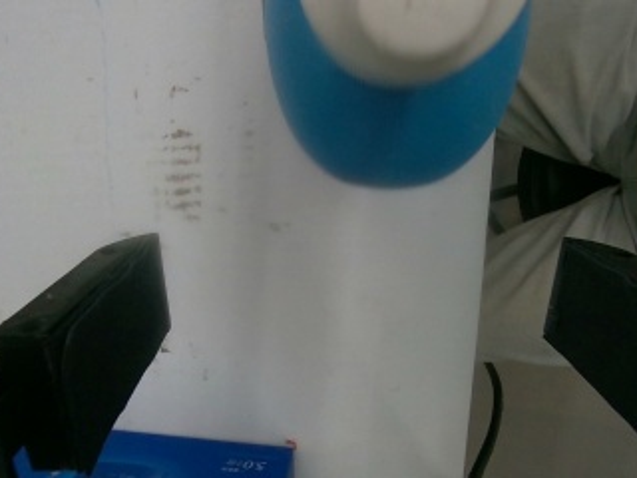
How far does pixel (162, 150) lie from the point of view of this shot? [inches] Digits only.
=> 13.4
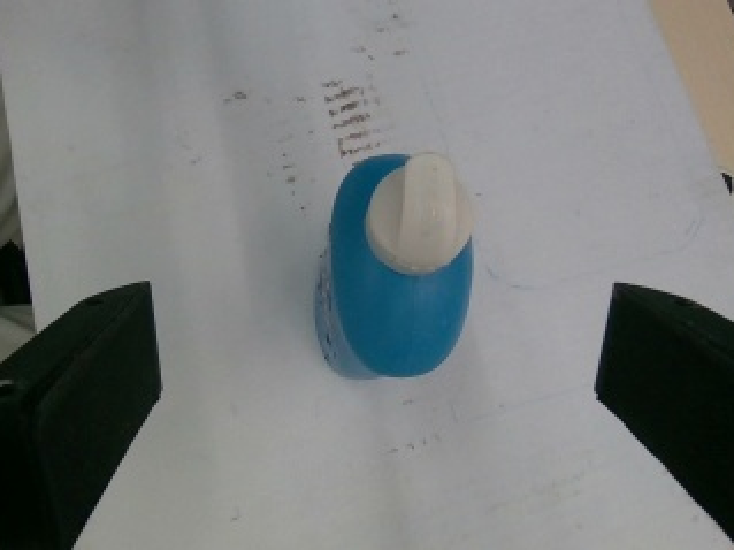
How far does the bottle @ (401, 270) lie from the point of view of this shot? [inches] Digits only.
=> 6.4
